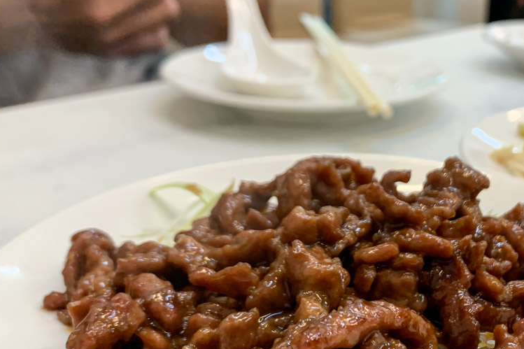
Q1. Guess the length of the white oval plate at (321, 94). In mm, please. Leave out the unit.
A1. 166

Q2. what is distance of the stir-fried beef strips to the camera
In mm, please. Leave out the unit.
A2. 276

